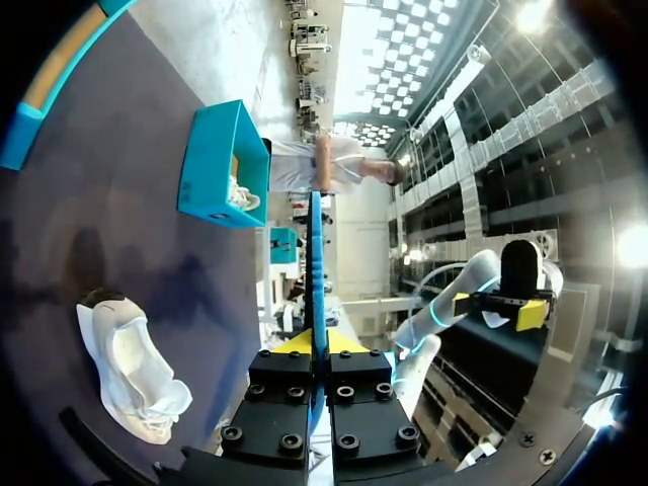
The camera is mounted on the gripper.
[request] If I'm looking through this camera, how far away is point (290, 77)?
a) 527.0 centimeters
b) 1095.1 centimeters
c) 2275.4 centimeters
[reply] a
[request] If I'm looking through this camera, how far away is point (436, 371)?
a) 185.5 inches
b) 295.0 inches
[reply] a
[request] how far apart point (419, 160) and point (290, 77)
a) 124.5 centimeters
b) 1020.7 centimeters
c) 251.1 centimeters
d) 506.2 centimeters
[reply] d
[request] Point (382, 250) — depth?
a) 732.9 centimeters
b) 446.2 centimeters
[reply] a
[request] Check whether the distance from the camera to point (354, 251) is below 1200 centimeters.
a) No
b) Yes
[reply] b
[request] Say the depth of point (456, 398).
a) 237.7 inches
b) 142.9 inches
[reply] b
